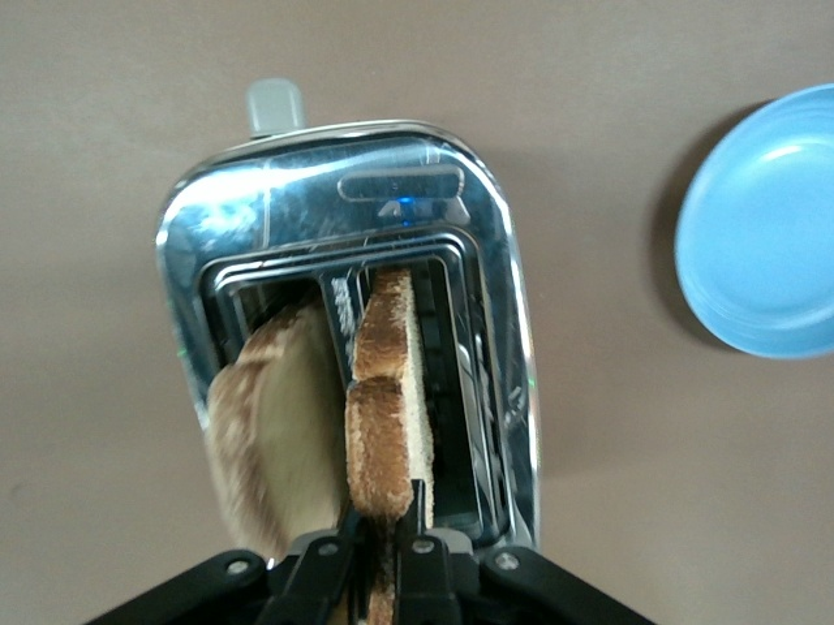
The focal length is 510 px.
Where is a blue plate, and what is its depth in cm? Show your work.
Location: (753, 244)
Edges: (754, 113), (754, 353)
Size in the image = 353 - 113 = 240 px
True size: about 17.9 cm
Depth = focal length * true size / size in the image = 510 * 17.9 / 240 = 38.0 cm
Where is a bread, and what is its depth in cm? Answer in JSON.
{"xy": [276, 402], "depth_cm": 19.7}
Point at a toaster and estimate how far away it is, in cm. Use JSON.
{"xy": [300, 208], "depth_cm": 19.8}
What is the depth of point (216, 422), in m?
0.182
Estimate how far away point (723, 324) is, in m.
0.393
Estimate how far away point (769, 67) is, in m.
0.351
